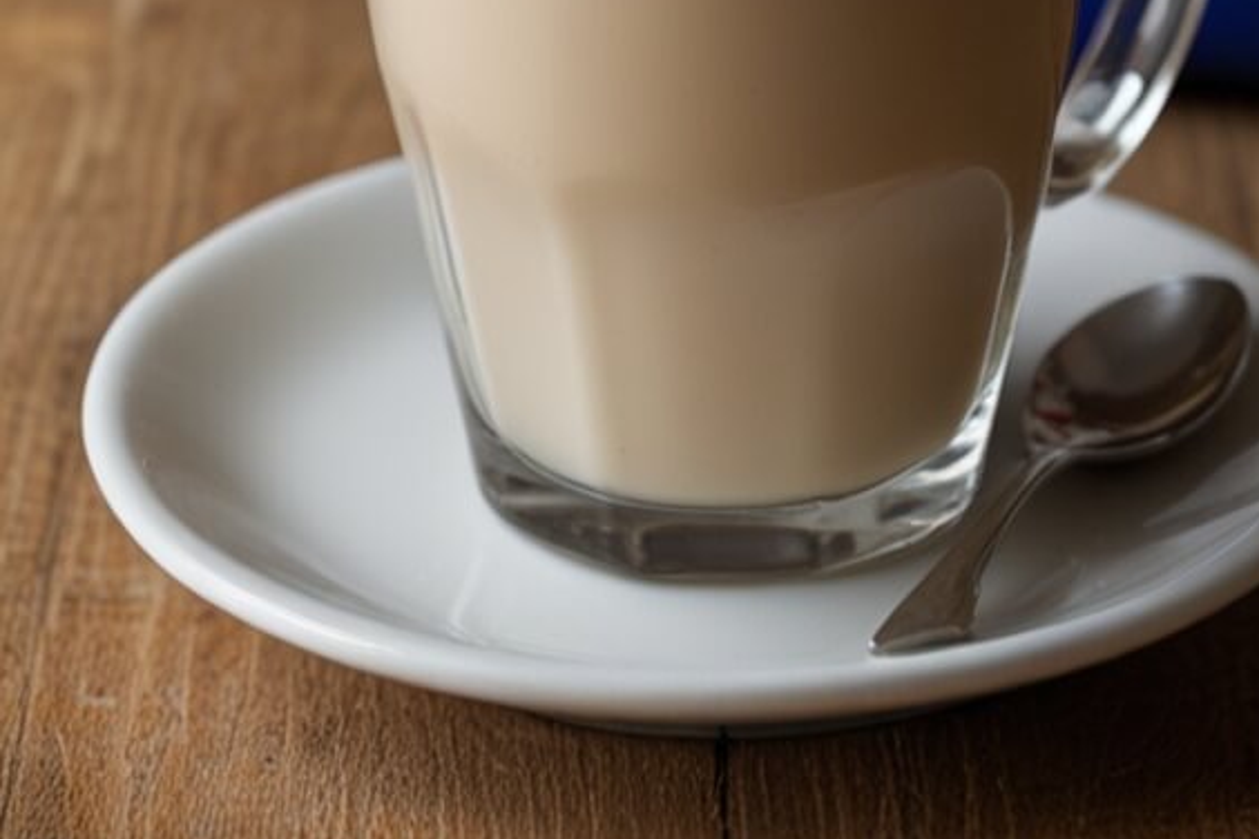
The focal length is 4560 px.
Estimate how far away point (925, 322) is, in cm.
53.7
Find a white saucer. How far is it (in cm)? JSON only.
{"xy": [452, 596], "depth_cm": 53.0}
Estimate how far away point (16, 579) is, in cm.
55.7
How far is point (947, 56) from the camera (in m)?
0.518
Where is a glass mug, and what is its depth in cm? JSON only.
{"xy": [757, 128], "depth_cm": 51.1}
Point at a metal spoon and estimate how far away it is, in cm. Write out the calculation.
Position in the image: (1083, 418)
Edge pixels: (873, 650), (1226, 284)
Span in pixels = sqrt((1226 - 873)^2 + (650 - 284)^2) = 508 px
Actual span: about 6.2 cm
Distance from the camera = focal length * actual span / span in pixels = 4560 * 6.2 / 508 = 55.7 cm
